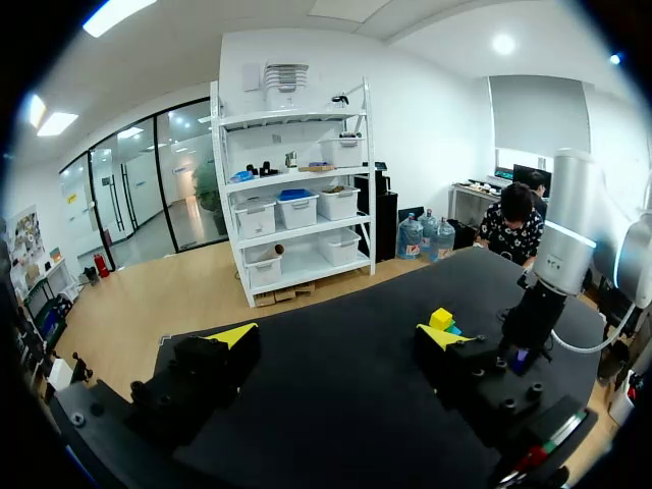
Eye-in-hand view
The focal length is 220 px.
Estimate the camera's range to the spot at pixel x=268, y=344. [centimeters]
Estimated at 41.3 centimeters.
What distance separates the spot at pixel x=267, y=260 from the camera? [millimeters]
Its depth is about 1540 millimeters.
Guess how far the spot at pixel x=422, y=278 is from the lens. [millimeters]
Maybe 611 millimeters.
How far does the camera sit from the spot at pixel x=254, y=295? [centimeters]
I'd estimate 164.2 centimeters.
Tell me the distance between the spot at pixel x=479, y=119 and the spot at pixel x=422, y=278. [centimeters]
I'd say 316.7 centimeters.
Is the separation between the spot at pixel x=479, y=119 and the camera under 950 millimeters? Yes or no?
no
